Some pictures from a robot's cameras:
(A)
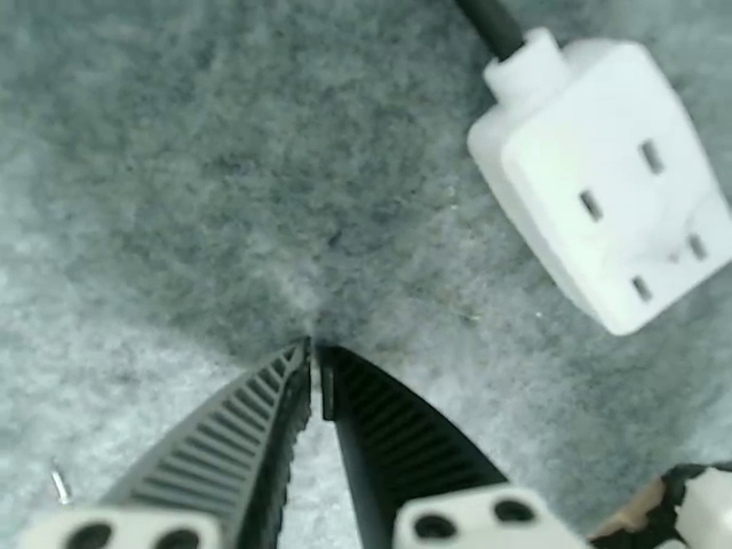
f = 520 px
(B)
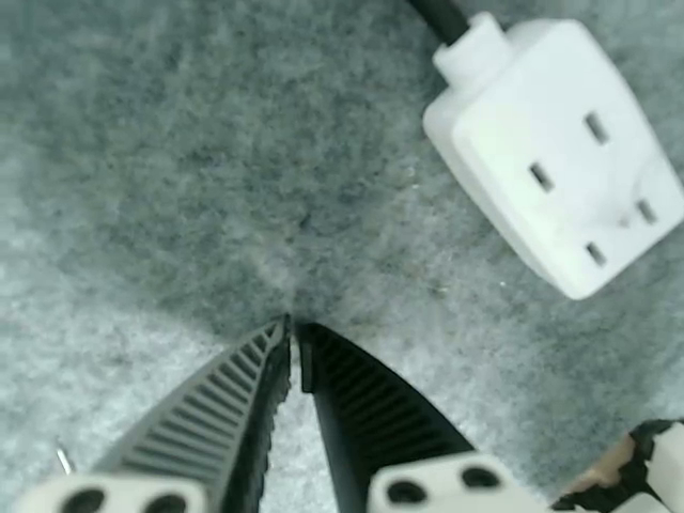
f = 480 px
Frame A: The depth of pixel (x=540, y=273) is 4.3 in.
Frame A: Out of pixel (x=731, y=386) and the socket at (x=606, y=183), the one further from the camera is pixel (x=731, y=386).
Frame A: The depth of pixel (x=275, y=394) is 3.8 in.
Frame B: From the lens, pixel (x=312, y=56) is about 3.2 in away.
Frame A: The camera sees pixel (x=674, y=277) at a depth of 3.5 in.
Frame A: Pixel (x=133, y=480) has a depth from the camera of 3.0 in.
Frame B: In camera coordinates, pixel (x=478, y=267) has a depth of 4.3 in.
